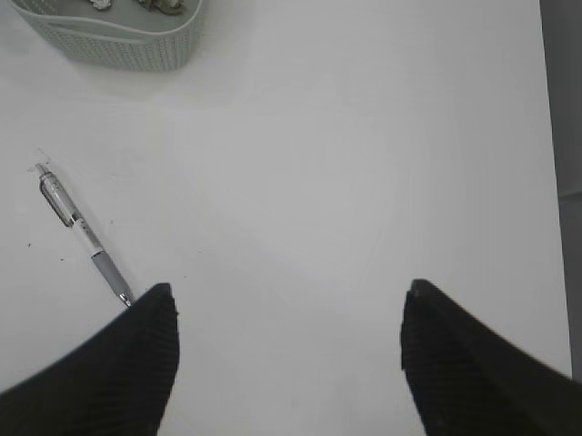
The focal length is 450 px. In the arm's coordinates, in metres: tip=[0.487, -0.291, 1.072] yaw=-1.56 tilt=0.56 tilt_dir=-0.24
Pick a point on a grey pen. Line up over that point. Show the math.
Grey pen: pixel (53, 191)
Where the gripper would land: (234, 264)
Offset right in the picture ≈ -0.153 m
Offset up in the picture ≈ 0.066 m
Picture right, in the arm's axes = (cos(yaw), sin(yaw)) = (cos(-1.56), sin(-1.56)) = (0.011, -1.000)
Picture up, in the arm's axes = (-sin(yaw), cos(yaw)) = (1.000, 0.011)
Move = offset right · picture right + offset up · picture up = -0.153 · (0.011, -1.000) + 0.066 · (1.000, 0.011) = (0.064, 0.154) m
Target = tip + move = (0.487, -0.291) + (0.064, 0.154) = (0.551, -0.137) m
Length of the move = √(0.064² + 0.154²) = 0.167 m
Already lined up (within 0.02 m)? 0.167 ≥ 0.02, so no
